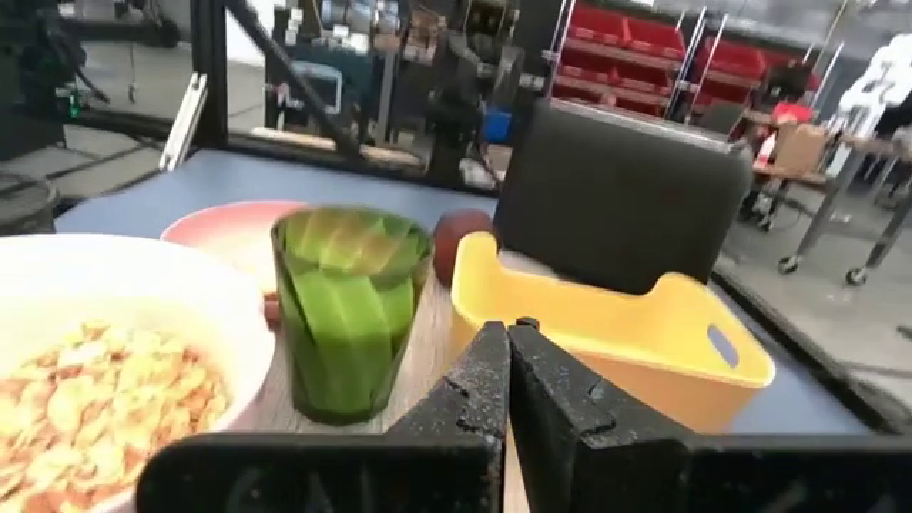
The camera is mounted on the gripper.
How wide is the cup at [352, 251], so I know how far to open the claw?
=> 2.7 in
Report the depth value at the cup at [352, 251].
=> 11.6 in
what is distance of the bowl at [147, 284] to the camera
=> 9.2 in
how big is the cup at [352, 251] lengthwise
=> 5.0 in
